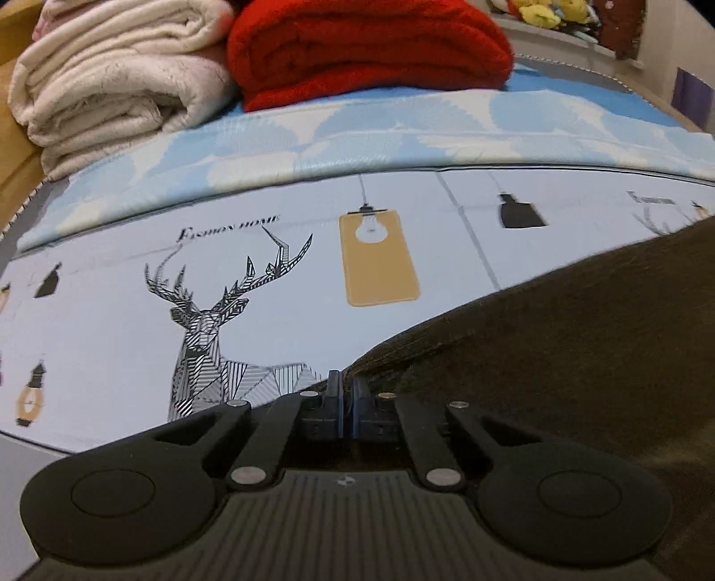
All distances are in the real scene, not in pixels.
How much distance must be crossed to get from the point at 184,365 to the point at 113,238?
0.264m

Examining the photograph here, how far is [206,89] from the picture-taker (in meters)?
0.477

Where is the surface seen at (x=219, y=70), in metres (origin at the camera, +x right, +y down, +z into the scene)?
(-0.247, -0.438, 0.495)

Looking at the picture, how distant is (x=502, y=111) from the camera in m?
0.477

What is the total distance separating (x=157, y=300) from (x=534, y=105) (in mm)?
696

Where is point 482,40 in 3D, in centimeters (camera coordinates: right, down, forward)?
(25.3, -48.7, 44.9)

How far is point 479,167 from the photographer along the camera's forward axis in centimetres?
38.2

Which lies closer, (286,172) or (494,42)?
(286,172)

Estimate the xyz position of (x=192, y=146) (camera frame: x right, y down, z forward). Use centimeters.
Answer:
(-26.6, -26.0, 48.2)

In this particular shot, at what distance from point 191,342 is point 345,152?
304 millimetres

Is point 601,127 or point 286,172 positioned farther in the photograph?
point 601,127

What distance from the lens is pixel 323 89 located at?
1.764ft

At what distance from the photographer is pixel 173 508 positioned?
1.83 inches

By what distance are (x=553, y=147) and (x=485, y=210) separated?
0.750ft

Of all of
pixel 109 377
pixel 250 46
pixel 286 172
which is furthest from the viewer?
pixel 250 46

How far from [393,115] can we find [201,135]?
33.5 centimetres

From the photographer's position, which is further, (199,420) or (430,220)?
(430,220)

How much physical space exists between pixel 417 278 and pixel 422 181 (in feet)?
0.493

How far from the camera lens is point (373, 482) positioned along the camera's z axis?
6.0cm

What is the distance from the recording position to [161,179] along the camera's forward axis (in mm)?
430

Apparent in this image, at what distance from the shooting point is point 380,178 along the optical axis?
1.225 ft

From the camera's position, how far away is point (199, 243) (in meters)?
0.332

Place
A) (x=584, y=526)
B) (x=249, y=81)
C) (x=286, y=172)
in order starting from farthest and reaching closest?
(x=249, y=81), (x=286, y=172), (x=584, y=526)
